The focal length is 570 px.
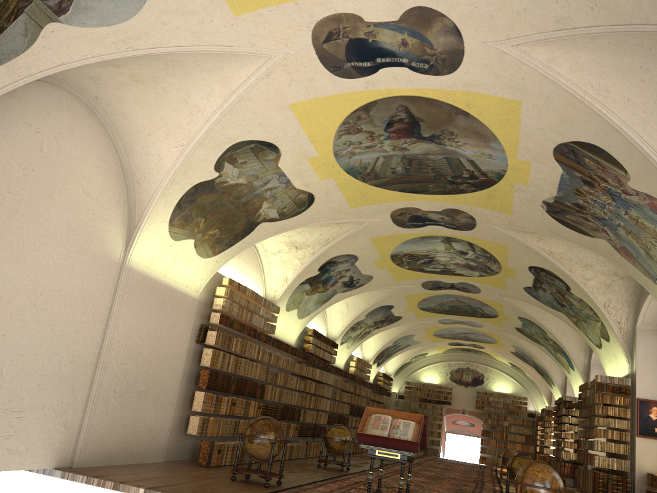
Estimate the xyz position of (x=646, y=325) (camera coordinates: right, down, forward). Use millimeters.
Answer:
(8749, 1868, 15655)

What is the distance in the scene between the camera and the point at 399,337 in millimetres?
33292

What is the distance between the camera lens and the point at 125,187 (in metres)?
11.8

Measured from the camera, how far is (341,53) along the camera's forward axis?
9483 millimetres

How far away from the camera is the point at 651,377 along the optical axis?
1532 cm

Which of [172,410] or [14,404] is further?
[172,410]

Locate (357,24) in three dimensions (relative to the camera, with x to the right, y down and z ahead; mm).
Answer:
(440, -3603, 8771)

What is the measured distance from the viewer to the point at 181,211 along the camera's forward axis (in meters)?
12.5

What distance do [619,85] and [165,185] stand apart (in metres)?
8.32

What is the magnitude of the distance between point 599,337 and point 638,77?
464 inches

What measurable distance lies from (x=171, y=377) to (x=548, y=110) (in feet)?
33.4

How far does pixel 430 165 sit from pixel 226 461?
9.10m

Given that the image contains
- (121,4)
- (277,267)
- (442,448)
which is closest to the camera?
(121,4)

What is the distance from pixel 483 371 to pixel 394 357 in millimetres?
6583

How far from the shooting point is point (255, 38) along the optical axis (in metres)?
9.07

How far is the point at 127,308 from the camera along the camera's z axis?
12.0 meters

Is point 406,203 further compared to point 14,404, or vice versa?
point 406,203

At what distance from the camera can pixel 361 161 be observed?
13.2 m

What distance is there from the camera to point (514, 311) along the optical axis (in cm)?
2421

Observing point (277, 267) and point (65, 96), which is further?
point (277, 267)

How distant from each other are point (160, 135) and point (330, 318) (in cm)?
1623

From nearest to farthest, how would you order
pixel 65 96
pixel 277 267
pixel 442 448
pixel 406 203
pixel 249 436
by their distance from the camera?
pixel 65 96 → pixel 249 436 → pixel 406 203 → pixel 277 267 → pixel 442 448

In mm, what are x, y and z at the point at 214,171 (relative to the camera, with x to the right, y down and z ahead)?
(-2429, -1837, 12132)
